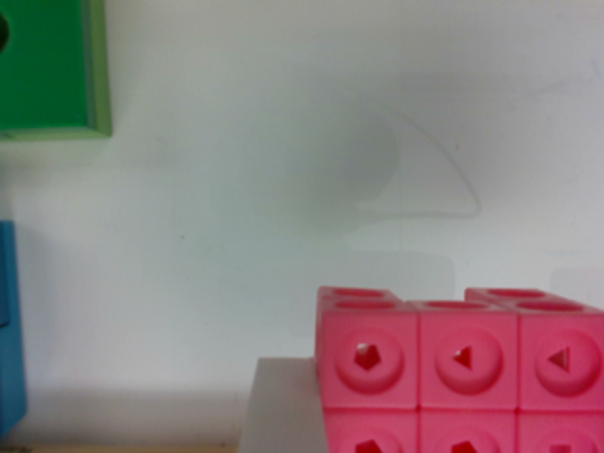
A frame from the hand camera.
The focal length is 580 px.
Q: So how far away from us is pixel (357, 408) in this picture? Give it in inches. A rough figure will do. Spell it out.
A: Four inches
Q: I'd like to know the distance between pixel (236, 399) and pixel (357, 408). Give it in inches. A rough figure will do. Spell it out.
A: Five inches
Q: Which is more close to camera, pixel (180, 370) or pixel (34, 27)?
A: Pixel (34, 27)
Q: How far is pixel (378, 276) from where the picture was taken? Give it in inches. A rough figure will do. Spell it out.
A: Nine inches
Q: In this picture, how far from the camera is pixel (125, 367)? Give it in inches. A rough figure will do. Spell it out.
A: Eight inches
